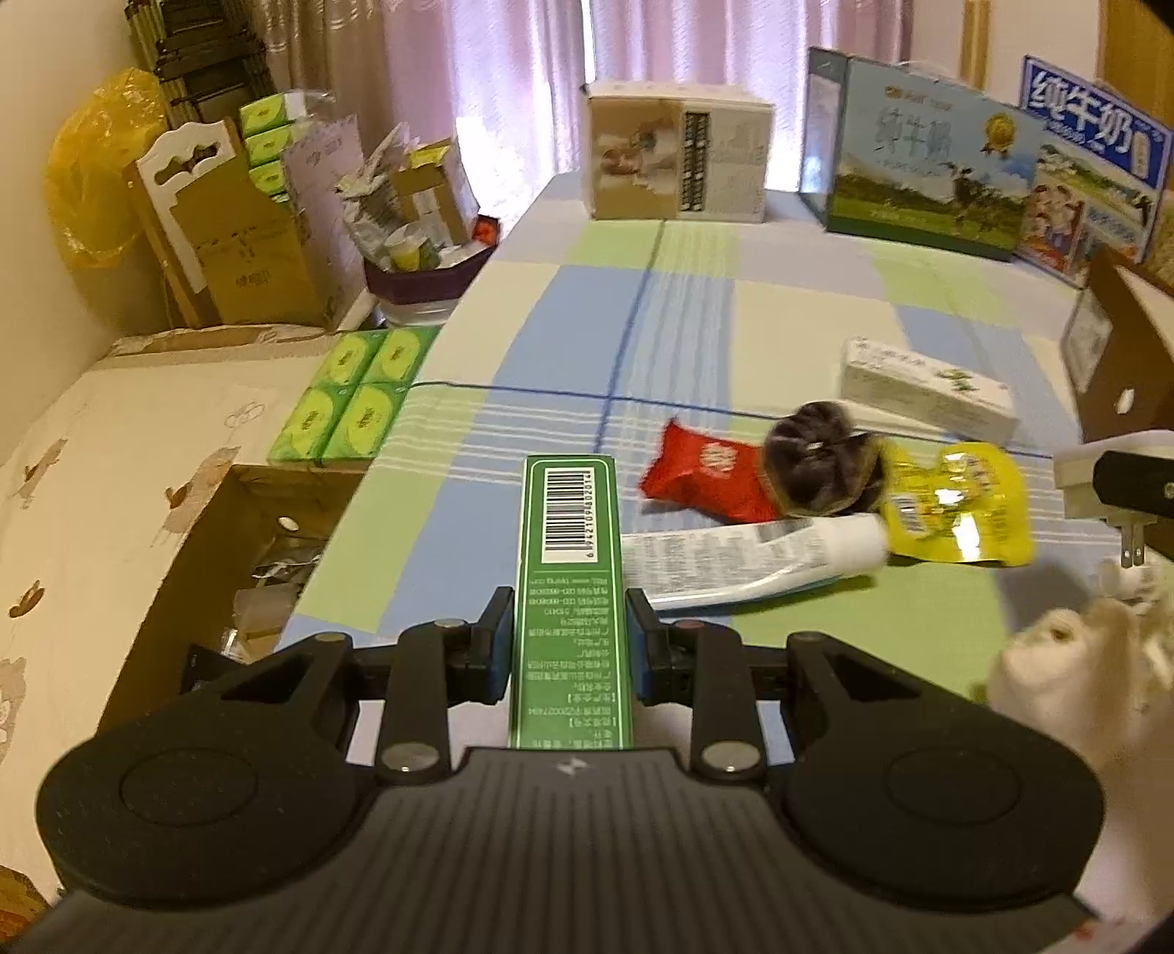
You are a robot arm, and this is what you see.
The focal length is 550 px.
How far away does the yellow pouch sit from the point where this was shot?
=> ~23.8 centimeters.
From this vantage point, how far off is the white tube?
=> ~22.1 centimeters.
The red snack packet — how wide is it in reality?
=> ~3.8 centimeters.
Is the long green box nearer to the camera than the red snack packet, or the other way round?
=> The long green box.
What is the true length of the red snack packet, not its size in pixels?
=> ~6.0 centimeters.
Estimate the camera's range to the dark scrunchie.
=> ~23.9 centimeters.
